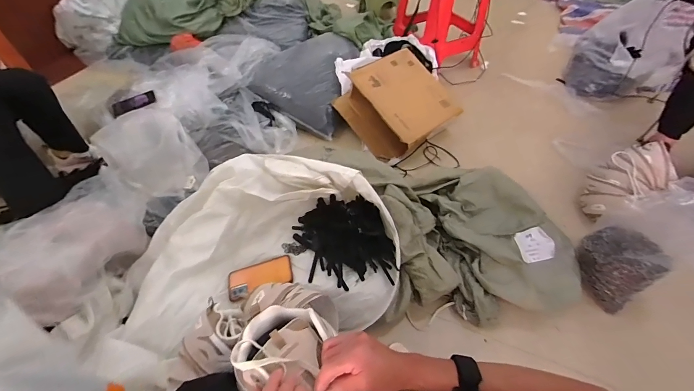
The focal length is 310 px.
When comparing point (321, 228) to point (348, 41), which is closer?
point (321, 228)

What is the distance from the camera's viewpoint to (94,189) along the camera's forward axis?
91.3cm

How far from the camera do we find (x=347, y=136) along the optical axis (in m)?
1.36

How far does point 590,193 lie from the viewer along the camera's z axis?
105.6 cm

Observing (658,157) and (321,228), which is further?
(658,157)

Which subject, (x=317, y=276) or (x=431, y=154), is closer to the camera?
(x=317, y=276)

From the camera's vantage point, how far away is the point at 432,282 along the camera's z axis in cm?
79.9

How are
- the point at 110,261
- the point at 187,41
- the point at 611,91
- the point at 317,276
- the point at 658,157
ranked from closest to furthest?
1. the point at 317,276
2. the point at 110,261
3. the point at 658,157
4. the point at 611,91
5. the point at 187,41

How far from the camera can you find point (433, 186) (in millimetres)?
1017

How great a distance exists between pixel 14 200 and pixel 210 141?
565mm

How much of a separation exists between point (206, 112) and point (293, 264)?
2.528ft

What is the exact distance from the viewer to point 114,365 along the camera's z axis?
1.976ft

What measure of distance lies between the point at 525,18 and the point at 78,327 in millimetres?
2815

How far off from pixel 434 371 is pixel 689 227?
1122 millimetres

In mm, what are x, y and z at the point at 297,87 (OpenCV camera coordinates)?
(-223, -488, 1403)

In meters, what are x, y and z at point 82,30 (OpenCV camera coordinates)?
(-1.437, -0.897, 1.686)

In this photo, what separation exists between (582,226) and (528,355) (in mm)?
508

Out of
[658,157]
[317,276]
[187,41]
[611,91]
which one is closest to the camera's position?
[317,276]

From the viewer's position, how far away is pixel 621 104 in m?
1.45

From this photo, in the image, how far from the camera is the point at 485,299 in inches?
31.57

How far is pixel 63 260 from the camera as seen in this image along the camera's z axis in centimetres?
75.9

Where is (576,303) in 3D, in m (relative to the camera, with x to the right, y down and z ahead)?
(0.638, 0.300, 0.865)

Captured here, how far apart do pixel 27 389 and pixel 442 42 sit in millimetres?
1854
